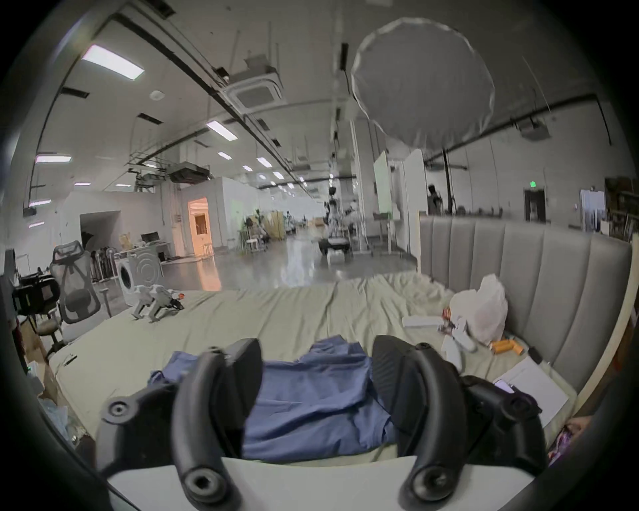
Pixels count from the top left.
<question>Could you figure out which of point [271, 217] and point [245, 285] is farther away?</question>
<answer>point [271, 217]</answer>
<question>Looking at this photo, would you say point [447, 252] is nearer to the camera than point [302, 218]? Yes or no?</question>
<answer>yes</answer>
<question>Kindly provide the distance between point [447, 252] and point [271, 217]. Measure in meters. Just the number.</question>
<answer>6.98</answer>
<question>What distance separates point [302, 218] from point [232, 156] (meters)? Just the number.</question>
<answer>4.06</answer>
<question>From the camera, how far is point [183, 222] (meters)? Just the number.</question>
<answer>6.46</answer>
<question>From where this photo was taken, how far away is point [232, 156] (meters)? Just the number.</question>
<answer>6.71</answer>
